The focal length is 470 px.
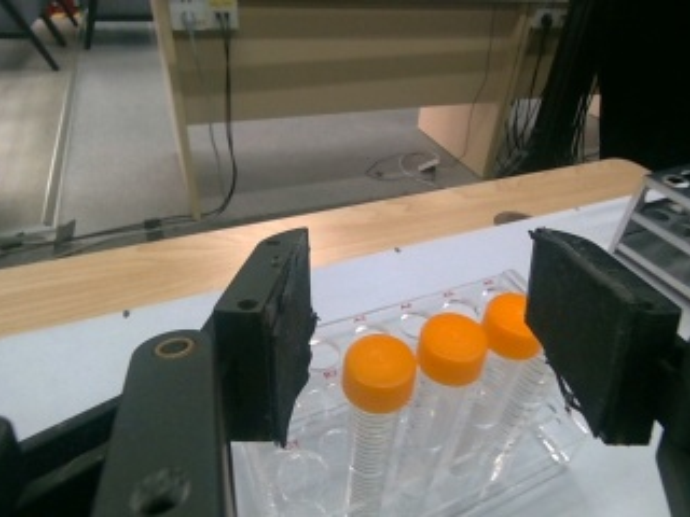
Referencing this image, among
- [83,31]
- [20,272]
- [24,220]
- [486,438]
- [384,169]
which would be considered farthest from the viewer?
[83,31]

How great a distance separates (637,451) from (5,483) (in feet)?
0.927

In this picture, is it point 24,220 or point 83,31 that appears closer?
point 24,220

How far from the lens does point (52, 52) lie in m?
2.975

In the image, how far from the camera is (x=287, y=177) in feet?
6.064

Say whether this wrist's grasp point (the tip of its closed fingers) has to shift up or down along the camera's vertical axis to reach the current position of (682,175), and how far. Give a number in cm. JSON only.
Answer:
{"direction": "up", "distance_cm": 6.7}

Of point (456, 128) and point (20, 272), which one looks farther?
point (456, 128)

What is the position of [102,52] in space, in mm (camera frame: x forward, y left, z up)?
(3051, 1537, 1309)

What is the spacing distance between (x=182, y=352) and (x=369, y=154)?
2045mm

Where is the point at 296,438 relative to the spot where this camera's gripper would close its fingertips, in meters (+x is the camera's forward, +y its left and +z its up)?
(0.058, 0.034, -0.063)

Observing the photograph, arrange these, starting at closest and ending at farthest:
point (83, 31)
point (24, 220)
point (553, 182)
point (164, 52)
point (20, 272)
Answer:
1. point (20, 272)
2. point (553, 182)
3. point (164, 52)
4. point (24, 220)
5. point (83, 31)

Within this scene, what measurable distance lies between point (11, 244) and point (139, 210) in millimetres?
366

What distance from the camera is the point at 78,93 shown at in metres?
2.465

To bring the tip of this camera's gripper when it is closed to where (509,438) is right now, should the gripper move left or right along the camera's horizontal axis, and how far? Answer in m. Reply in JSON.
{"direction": "right", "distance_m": 0.047}

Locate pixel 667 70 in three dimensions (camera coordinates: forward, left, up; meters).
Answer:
(1.092, -0.789, 0.462)

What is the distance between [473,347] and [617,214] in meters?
0.379

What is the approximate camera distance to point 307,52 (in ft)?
4.500

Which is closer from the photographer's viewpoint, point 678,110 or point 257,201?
point 678,110

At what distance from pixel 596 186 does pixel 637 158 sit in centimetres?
90.0

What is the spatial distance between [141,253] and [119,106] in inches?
90.46

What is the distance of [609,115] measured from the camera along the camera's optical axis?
1317 millimetres

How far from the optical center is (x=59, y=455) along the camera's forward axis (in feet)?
0.214

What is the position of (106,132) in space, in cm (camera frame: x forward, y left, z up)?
(210.8, 104.1, 55.3)

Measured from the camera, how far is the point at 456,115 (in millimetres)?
1970

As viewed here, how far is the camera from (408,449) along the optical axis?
167mm

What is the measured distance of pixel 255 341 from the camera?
76 mm

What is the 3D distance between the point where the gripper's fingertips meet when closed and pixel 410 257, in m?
0.260
